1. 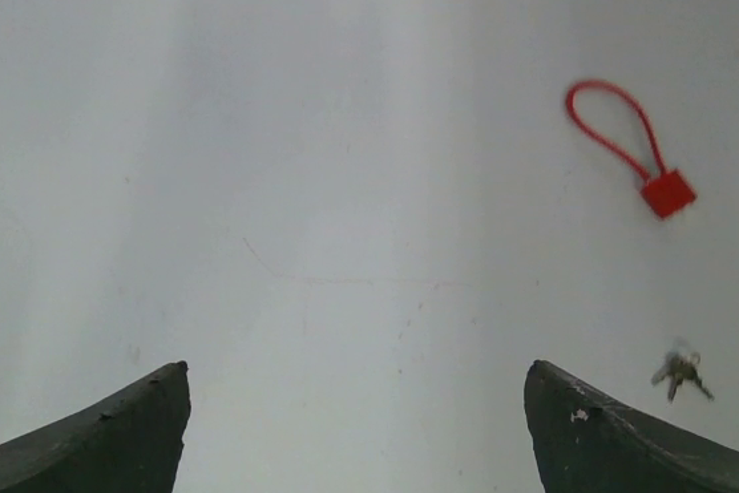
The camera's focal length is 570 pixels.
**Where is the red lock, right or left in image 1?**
Right

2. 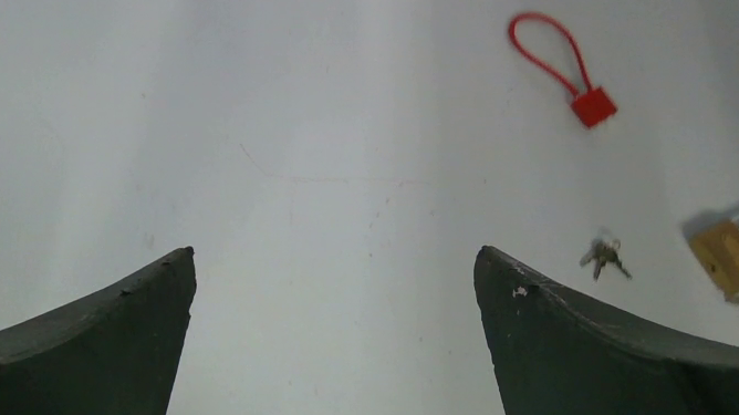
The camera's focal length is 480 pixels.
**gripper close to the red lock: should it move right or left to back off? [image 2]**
Left

